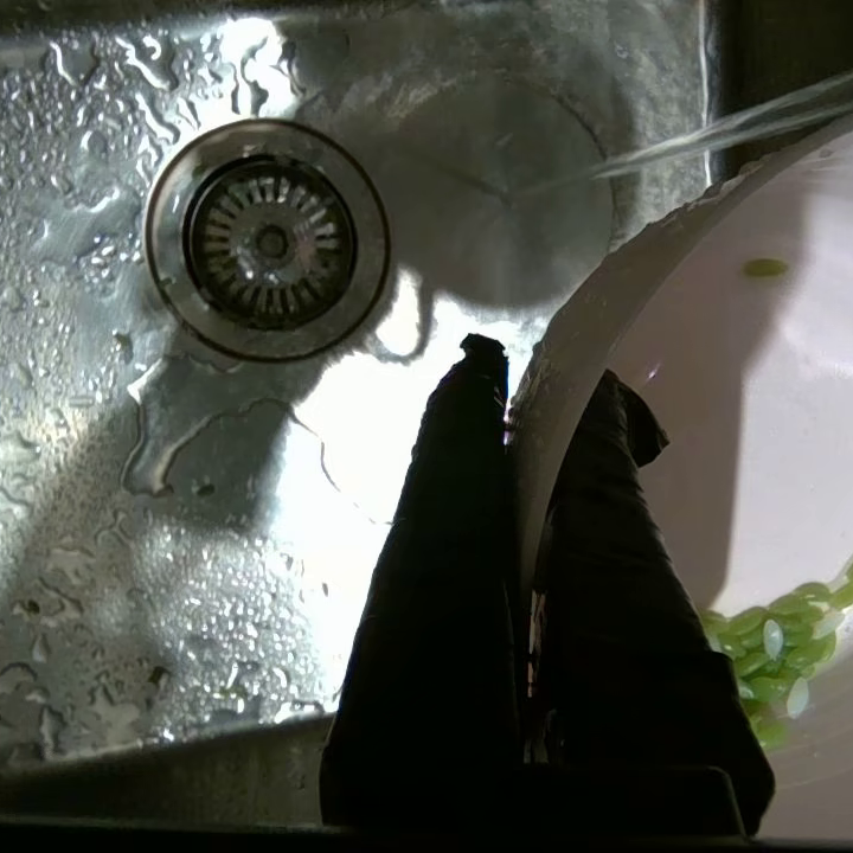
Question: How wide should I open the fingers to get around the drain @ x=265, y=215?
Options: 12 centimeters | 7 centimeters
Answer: 12 centimeters

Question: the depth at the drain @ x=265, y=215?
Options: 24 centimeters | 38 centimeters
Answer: 38 centimeters

